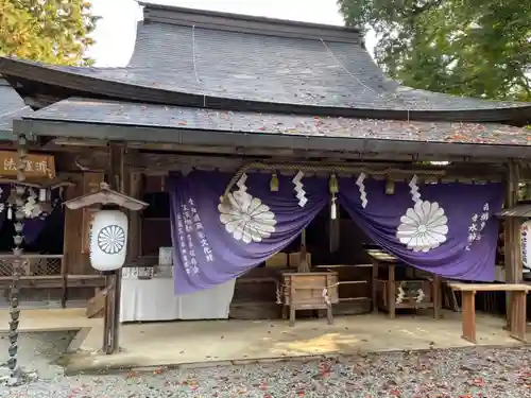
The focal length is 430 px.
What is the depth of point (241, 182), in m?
5.883
